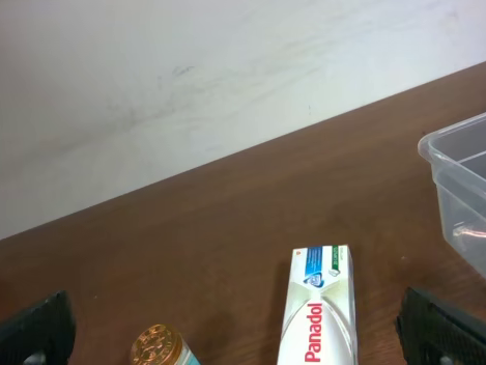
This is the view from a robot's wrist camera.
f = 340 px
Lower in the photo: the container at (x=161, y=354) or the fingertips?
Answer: the container at (x=161, y=354)
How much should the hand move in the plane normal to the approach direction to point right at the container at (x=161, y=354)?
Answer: left: 52 millimeters; down: 131 millimeters
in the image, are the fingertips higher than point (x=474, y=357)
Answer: yes
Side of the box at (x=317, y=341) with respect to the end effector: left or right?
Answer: right
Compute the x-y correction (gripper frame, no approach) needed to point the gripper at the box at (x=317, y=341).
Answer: right: 56 millimeters; down: 127 millimeters
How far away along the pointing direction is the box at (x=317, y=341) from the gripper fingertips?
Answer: 92 millimeters
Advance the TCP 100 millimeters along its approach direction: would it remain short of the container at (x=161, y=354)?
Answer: no
